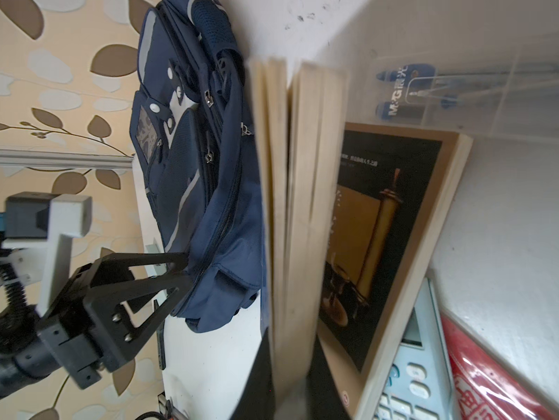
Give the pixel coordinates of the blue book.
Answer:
(292, 218)

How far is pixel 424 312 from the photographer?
16.0 centimetres

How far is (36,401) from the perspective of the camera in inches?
24.35

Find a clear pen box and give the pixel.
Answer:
[491,83]

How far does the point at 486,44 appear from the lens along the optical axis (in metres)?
0.12

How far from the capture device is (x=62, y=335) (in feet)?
0.66

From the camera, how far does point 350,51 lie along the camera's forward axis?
184mm

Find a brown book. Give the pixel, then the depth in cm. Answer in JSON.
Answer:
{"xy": [382, 236], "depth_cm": 13.6}

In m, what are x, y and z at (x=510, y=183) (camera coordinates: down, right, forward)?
(-0.014, 0.126, 0.122)

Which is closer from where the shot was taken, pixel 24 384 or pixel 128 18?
pixel 24 384

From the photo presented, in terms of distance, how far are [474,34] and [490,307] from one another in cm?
14.8

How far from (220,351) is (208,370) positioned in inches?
3.21

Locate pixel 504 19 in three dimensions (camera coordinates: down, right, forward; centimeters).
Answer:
(-9.4, 11.9, 11.7)

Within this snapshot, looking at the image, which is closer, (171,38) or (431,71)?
(431,71)

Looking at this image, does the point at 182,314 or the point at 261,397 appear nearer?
the point at 261,397

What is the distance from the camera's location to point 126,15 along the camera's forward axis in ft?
1.35

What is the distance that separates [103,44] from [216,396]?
0.65 m

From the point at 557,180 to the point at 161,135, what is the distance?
43.0 cm

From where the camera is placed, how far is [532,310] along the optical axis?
0.395ft

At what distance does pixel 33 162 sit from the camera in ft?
2.34
